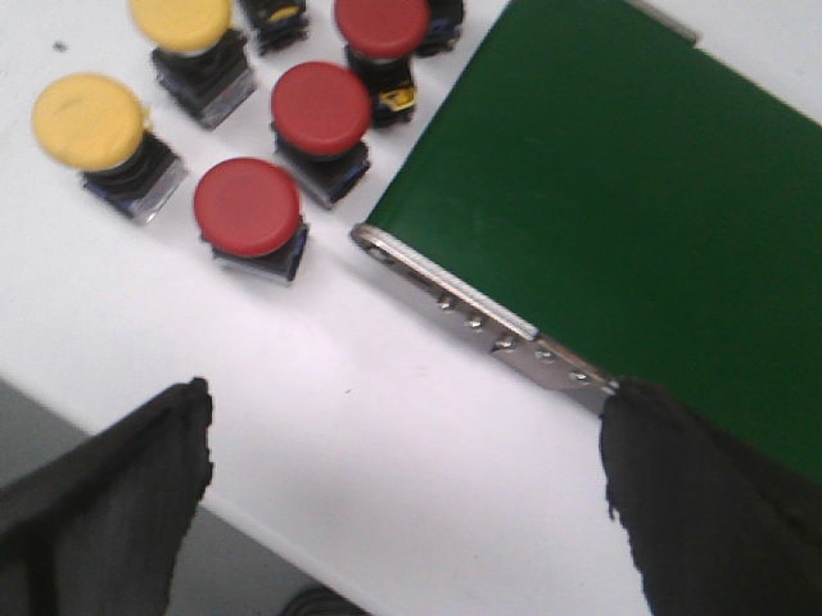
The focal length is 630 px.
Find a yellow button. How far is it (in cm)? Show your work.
Location: (86, 116)
Edges: (66, 164), (109, 78)
Apparent size = √((109 − 66)² + (164 − 78)²) = 96 px
True size ≈ 3.6 cm
Depth = focal length × true size / apparent size = 630 × 3.6 / 96 = 23.6 cm
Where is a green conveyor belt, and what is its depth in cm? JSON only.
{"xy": [600, 176], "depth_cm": 25.9}
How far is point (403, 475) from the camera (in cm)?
29.3
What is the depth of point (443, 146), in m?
0.251
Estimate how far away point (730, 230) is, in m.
0.263
